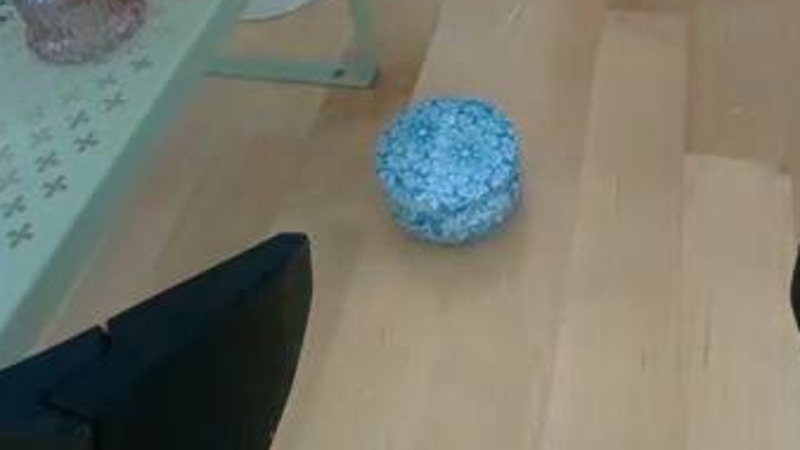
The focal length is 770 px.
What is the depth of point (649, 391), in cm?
28.9
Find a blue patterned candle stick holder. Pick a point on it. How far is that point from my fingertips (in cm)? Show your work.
Where the fingertips would meet: at (549, 269), depth ≈ 11.0 cm
Blue patterned candle stick holder: at (448, 150), depth ≈ 32.4 cm
Ahead = object depth - fingertip depth = 32.4 - 11.0 = 21.4 cm
Right of the fingertips ≈ -2.3 cm
Down from the fingertips ≈ -1.3 cm
Total distance = √(ahead² + right² + down²) = √(21.4² + (-2.3)² + (-1.3)²) = 21.6 cm
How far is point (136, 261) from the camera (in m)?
0.353
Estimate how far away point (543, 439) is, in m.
0.282
